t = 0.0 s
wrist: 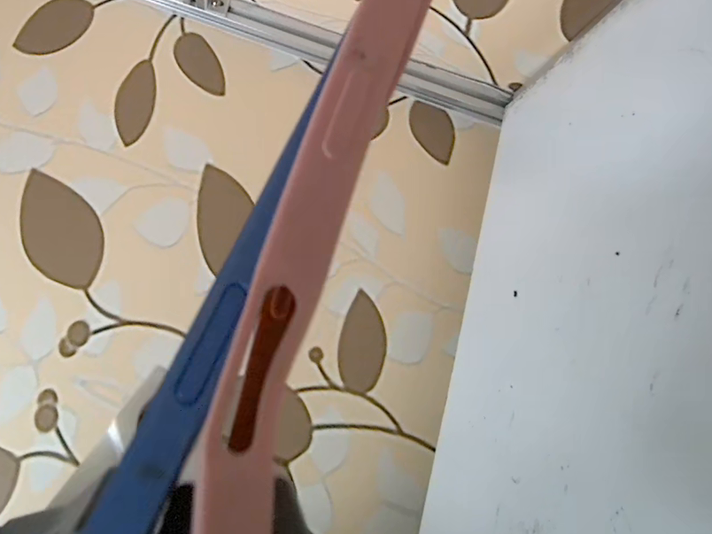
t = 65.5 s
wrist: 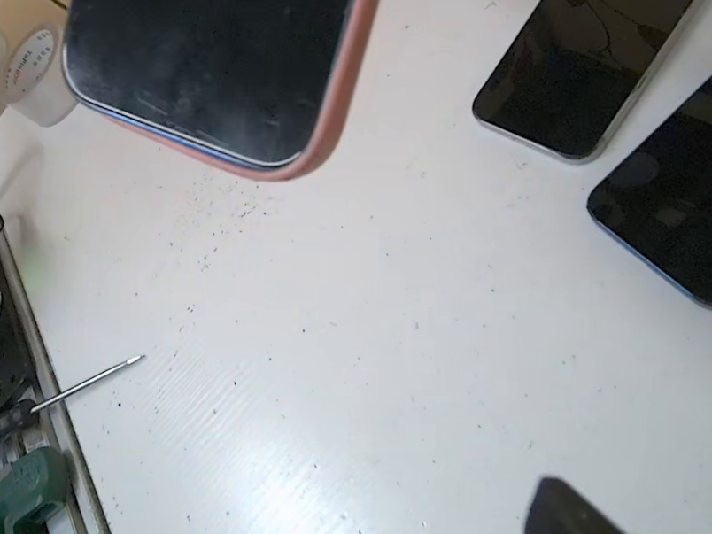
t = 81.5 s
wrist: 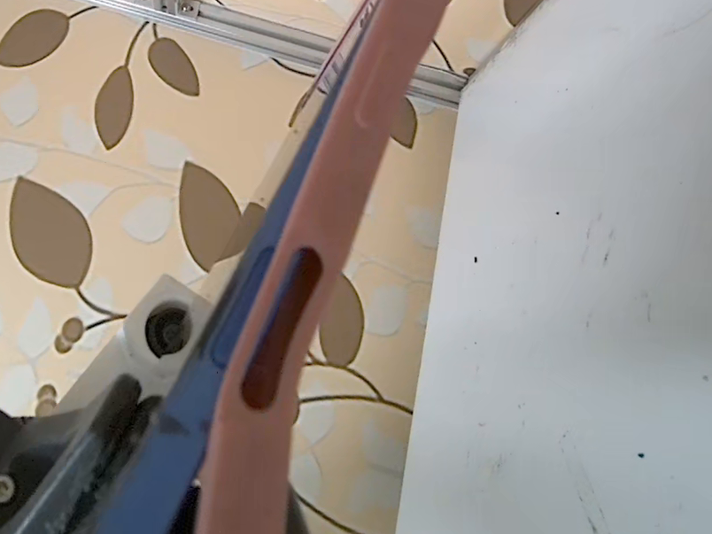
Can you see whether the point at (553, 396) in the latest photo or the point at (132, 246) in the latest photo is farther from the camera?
point at (132, 246) in the latest photo
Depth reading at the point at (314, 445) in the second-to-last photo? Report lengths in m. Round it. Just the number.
0.34
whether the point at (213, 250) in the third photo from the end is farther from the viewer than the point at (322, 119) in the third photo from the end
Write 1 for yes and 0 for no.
1
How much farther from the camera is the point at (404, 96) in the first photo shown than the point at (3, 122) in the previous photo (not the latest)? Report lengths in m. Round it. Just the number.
0.20
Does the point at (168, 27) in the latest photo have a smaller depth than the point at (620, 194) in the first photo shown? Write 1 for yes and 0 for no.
0
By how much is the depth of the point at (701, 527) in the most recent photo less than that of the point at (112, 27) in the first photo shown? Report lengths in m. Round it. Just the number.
0.40
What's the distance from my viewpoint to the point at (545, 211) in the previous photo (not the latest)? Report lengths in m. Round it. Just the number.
0.33
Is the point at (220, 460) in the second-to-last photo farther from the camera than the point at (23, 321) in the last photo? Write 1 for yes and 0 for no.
0
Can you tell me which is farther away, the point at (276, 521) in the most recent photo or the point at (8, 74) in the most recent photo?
point at (8, 74) in the most recent photo
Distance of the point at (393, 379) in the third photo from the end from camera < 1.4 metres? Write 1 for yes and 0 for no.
1
